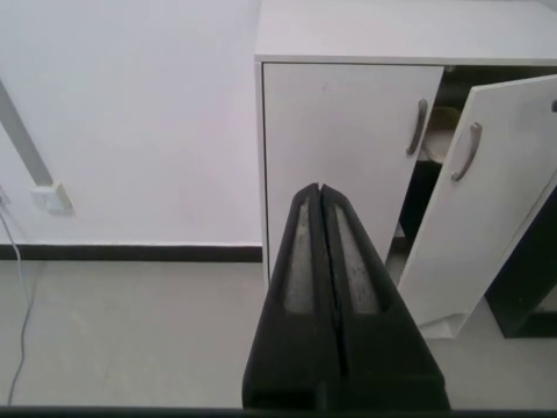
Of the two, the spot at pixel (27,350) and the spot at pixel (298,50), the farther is the spot at pixel (27,350).
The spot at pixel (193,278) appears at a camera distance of 1157 mm.
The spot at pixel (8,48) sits 757 mm from the camera.
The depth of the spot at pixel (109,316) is 1074 mm.
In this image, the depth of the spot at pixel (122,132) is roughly 889 mm.
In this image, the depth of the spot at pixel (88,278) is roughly 1156 mm.
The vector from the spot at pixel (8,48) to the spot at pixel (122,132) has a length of 254 mm.
